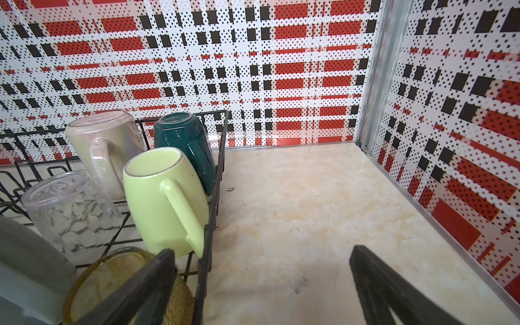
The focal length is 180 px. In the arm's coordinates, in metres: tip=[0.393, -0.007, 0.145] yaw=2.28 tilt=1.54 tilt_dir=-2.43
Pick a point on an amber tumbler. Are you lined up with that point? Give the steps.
Amber tumbler: at (93, 281)
Going straight down, the gripper lands: below the picture
Error right in the picture ≈ -0.119 m
Error up in the picture ≈ 0.014 m
Picture right, in the arm's axes = (cos(yaw), sin(yaw)) = (cos(2.28), sin(2.28)) = (-0.651, 0.759)
Picture up, in the arm's axes = (-sin(yaw), cos(yaw)) = (-0.759, -0.651)
Move = error right × picture right + error up × picture up = -0.119 × (-0.651, 0.759) + 0.014 × (-0.759, -0.651) = (0.067, -0.099) m
Goal = tip + move = (0.393, -0.007) + (0.067, -0.099) = (0.460, -0.106) m
Distance to move = √(0.067² + (-0.099)²) = 0.120 m
Lined up (within 0.02 m)? 0.120 ≥ 0.02, so no
